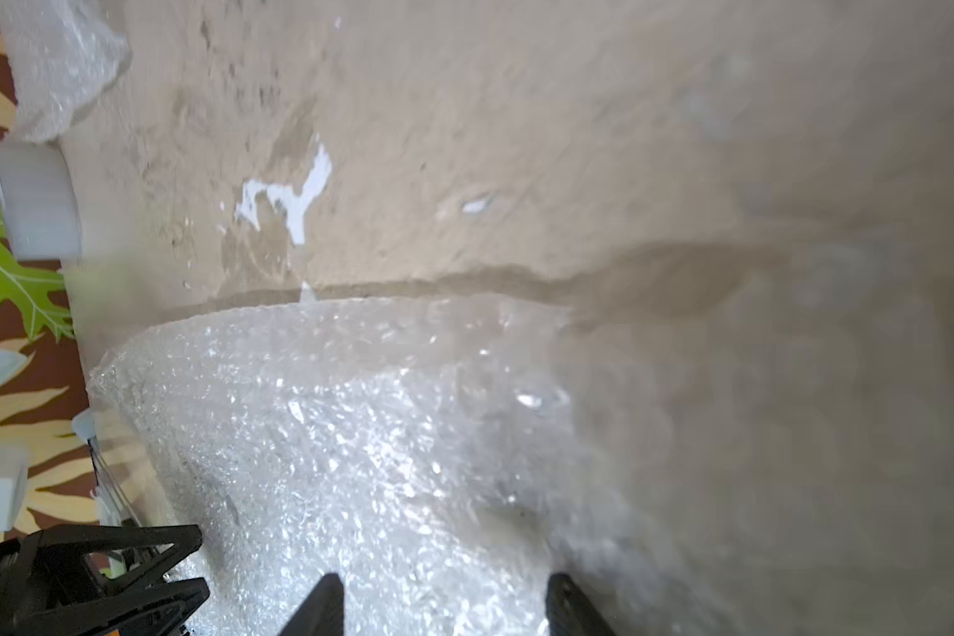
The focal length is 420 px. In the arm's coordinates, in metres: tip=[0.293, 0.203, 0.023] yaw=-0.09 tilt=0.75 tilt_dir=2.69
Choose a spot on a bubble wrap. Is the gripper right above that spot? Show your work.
Bubble wrap: at (65, 47)
Spot straight below the gripper: (503, 549)
Error right in the image ≈ -0.284 m
Error up in the image ≈ 0.174 m
Image right, in the arm's axes = (cos(yaw), sin(yaw)) = (cos(-0.09), sin(-0.09)) = (0.996, -0.090)
Image up, in the arm's axes = (-sin(yaw), cos(yaw)) = (0.090, 0.996)
Move = error right * image right + error up * image up = -0.284 * (0.996, -0.090) + 0.174 * (0.090, 0.996) = (-0.267, 0.199) m
New position = tip + move = (0.293, 0.203) + (-0.267, 0.199) = (0.026, 0.402) m
Distance to move = sqrt((-0.267)^2 + 0.199^2) = 0.333 m
Lined up (within 0.02 m)? 0.333 >= 0.02, so no
